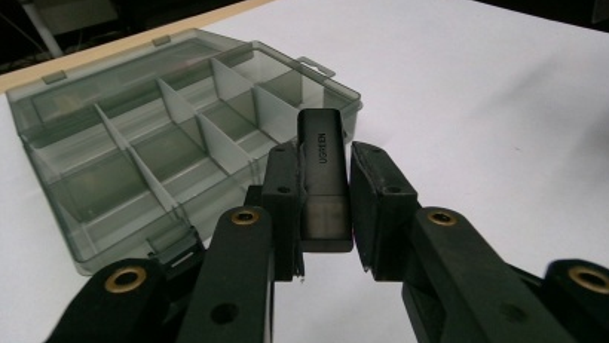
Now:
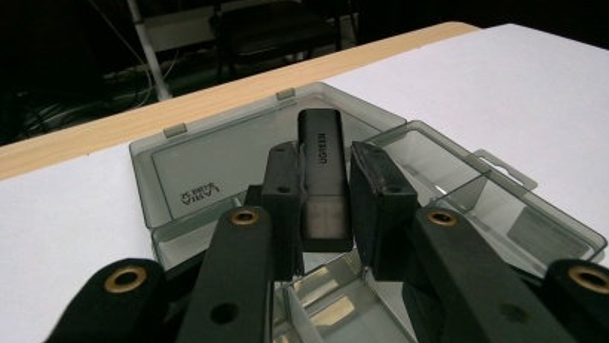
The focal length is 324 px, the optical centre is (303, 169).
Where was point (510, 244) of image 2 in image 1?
hidden
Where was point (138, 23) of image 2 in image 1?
[26, 2]
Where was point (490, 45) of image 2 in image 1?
out of view
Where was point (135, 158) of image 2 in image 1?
[14, 103]
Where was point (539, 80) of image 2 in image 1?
[380, 15]
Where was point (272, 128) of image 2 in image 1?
[148, 68]
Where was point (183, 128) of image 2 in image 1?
[62, 75]
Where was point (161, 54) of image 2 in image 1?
[61, 37]
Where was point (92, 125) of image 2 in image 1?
out of view
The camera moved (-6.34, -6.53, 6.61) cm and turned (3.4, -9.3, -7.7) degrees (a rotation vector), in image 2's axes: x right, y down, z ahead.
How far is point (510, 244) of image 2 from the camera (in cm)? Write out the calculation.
Match in image 1: hidden, so can't triangulate
Depth ≈ 20.0 cm
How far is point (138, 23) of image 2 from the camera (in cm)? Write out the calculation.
Match in image 1: (26, 2)
Lens distortion: small
Without the rotation = (26, 2) rotated by (-3.4, 9.3, 7.7) degrees = (132, 14)
Parallax in y = 14 − 23 = -9 px, too small to triangulate
Depth ≈ 130.0 cm
